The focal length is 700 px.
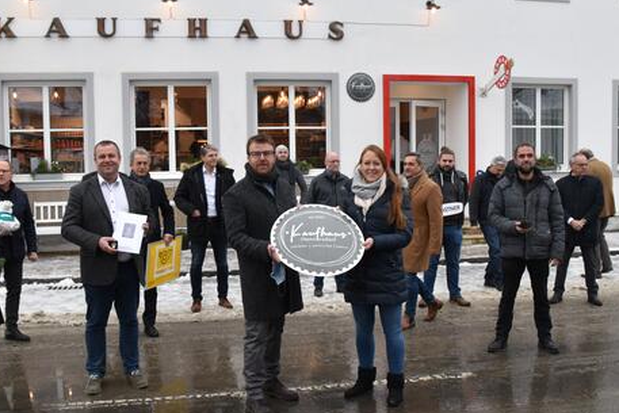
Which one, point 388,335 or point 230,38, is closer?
point 388,335

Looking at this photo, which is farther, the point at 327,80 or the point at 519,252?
the point at 327,80

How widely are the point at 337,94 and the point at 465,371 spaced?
9.24 m

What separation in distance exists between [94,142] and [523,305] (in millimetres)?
9059

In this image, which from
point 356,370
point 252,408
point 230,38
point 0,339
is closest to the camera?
point 252,408

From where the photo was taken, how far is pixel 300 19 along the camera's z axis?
1433 centimetres

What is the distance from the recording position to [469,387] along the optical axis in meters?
5.69

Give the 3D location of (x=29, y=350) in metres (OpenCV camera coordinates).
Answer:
(-2.86, 1.46, 7.09)

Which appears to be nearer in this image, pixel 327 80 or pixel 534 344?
pixel 534 344

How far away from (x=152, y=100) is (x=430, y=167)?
21.0 feet

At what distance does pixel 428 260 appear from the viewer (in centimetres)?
749

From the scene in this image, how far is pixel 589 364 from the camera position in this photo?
6.30 metres

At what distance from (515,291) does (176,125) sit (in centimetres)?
923

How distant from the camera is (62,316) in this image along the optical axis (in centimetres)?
851

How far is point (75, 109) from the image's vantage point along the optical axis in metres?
14.1

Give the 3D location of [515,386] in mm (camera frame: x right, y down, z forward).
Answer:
(1693, 1481, 5713)

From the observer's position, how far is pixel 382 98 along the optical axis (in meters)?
14.8

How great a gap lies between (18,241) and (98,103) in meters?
7.00

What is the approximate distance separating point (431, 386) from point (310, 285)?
183 inches

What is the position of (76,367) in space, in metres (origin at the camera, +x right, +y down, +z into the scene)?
(-2.16, 1.49, 6.44)

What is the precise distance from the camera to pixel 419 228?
294 inches

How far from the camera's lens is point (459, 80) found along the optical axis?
15073 mm

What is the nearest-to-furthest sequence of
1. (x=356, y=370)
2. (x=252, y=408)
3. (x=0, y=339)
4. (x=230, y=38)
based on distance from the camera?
1. (x=252, y=408)
2. (x=356, y=370)
3. (x=0, y=339)
4. (x=230, y=38)
